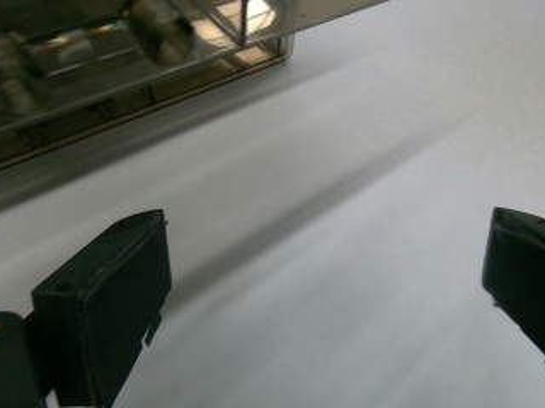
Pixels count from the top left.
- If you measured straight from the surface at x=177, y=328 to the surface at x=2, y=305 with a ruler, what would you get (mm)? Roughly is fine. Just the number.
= 56
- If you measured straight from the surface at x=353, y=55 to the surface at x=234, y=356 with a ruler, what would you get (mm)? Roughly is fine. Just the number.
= 180
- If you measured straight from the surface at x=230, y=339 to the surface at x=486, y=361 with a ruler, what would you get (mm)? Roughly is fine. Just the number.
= 86
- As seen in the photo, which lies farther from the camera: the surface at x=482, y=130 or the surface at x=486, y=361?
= surface at x=482, y=130
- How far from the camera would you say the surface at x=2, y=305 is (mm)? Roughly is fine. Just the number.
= 120
